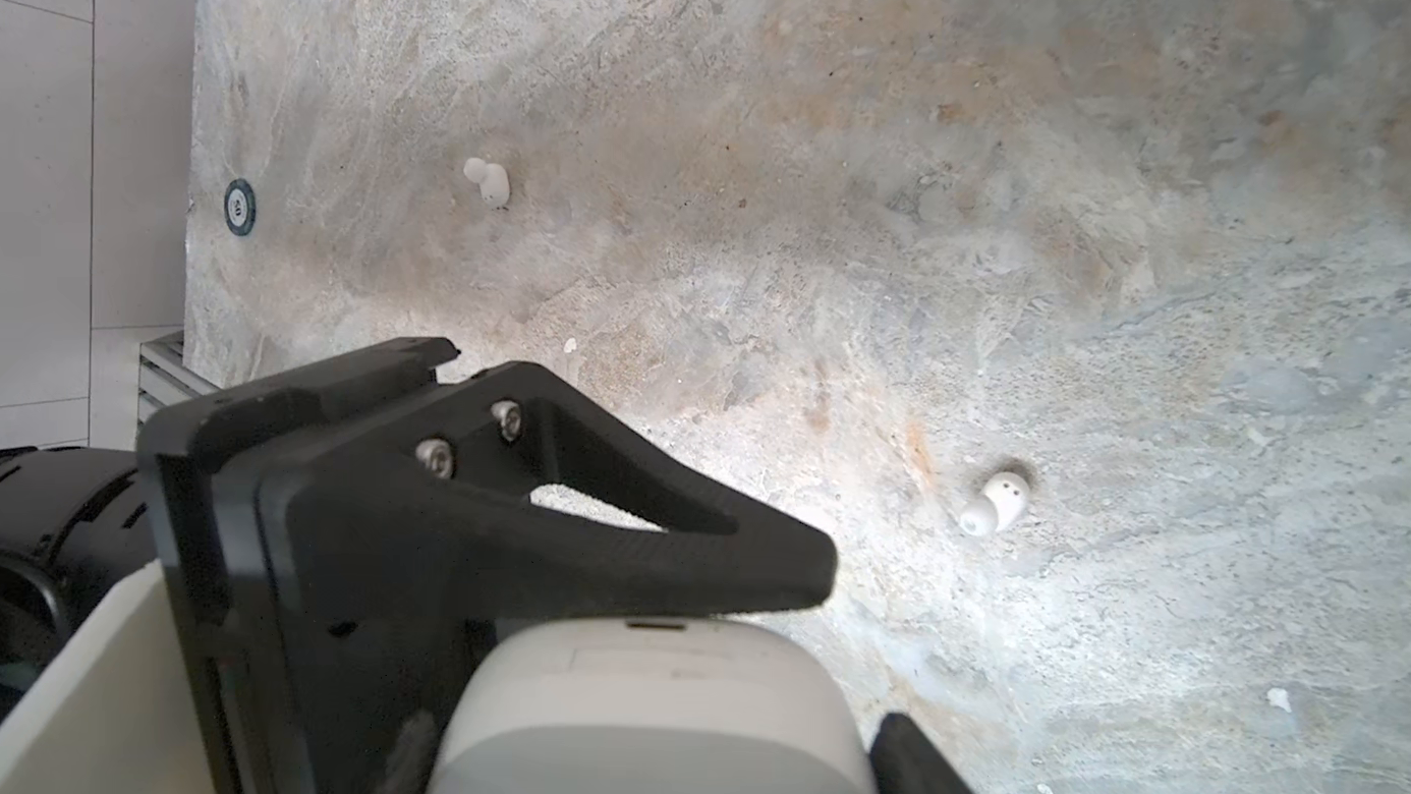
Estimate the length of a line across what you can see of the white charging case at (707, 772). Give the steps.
True size ≈ 5.2 cm
Edges: (433, 772), (871, 772)
Size in pixels = 871 - 433 = 438 px
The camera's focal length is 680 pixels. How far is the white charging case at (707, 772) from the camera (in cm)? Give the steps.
Distance = focal length * true size / size in pixels = 680 * 5.2 / 438 = 8.1 cm
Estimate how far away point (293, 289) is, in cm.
50.4
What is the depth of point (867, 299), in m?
0.282
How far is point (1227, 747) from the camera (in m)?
0.230
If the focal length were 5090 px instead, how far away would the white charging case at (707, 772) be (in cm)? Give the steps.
Distance = focal length * true size / size in pixels = 5090 * 5.2 / 438 = 60.4 cm
